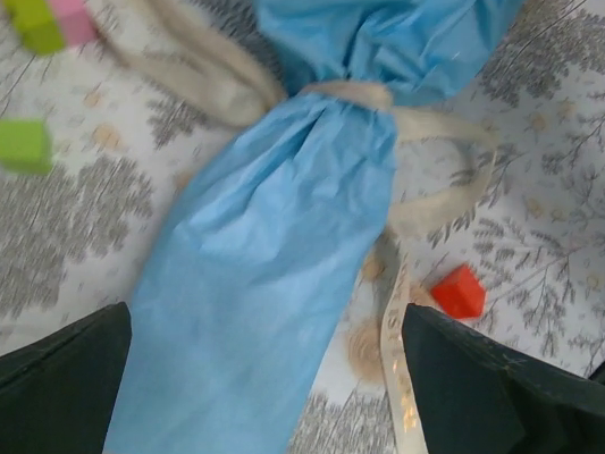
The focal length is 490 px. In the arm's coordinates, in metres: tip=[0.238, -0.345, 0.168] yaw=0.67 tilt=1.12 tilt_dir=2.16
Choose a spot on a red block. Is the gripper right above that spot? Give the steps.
Red block: at (459, 293)
Going straight down, the gripper lands at: (230, 340)
Gap right in the picture ~ 0.147 m
Gap up in the picture ~ 0.034 m
Picture right, in the arm's axes = (cos(yaw), sin(yaw)) = (cos(0.67), sin(0.67)) = (0.784, 0.621)
Picture up, in the arm's axes = (-sin(yaw), cos(yaw)) = (-0.621, 0.784)
Move = gap right * picture right + gap up * picture up = 0.147 * (0.784, 0.621) + 0.034 * (-0.621, 0.784) = (0.094, 0.118) m
Goal = tip + move = (0.238, -0.345) + (0.094, 0.118) = (0.332, -0.227) m
Length of the move = sqrt(0.094**2 + 0.118**2) = 0.151 m
Lined up (within 0.02 m)? 0.151 >= 0.02, so no
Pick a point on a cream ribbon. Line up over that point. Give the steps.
Cream ribbon: at (221, 81)
Going straight down, the gripper lands at: (230, 340)
Gap right in the picture ~ -0.007 m
Gap up in the picture ~ 0.173 m
Picture right, in the arm's axes = (cos(yaw), sin(yaw)) = (cos(0.67), sin(0.67)) = (0.784, 0.621)
Picture up, in the arm's axes = (-sin(yaw), cos(yaw)) = (-0.621, 0.784)
Move = gap right * picture right + gap up * picture up = -0.007 * (0.784, 0.621) + 0.173 * (-0.621, 0.784) = (-0.113, 0.131) m
Goal = tip + move = (0.238, -0.345) + (-0.113, 0.131) = (0.125, -0.214) m
Length of the move = sqrt((-0.113)**2 + 0.131**2) = 0.173 m
Lined up already (within 0.02 m)? 0.173 >= 0.02, so no
